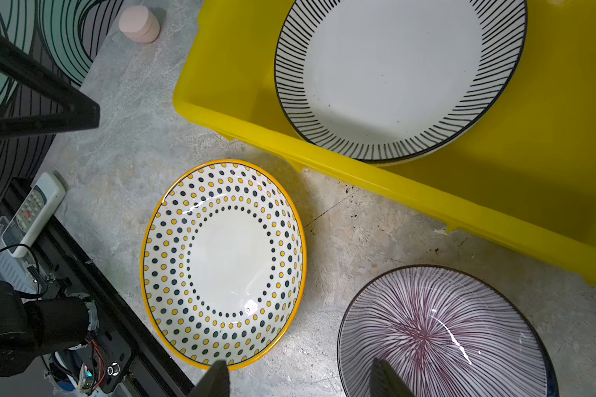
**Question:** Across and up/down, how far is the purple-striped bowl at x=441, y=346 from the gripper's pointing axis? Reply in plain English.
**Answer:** Go 10.7 cm to the right and 7.7 cm down.

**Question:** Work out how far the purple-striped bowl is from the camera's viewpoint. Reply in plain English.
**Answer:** About 19.7 cm from the camera.

